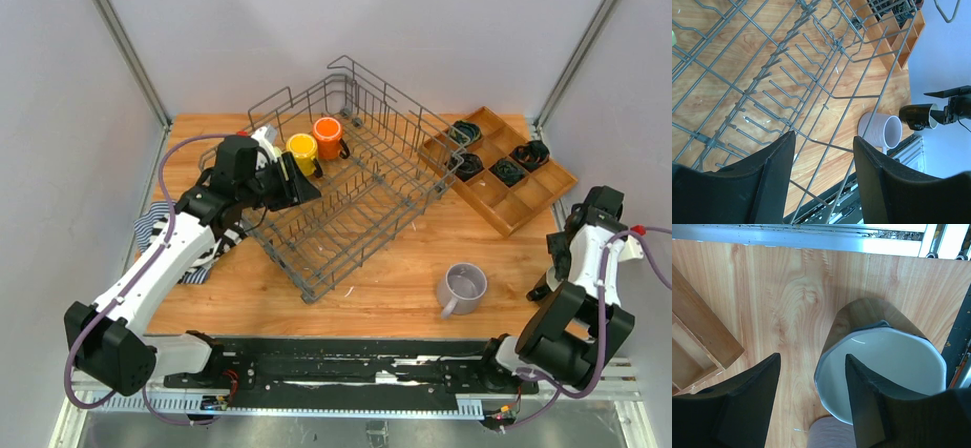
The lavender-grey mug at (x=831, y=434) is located 17 centimetres from the end effector's fingertips.
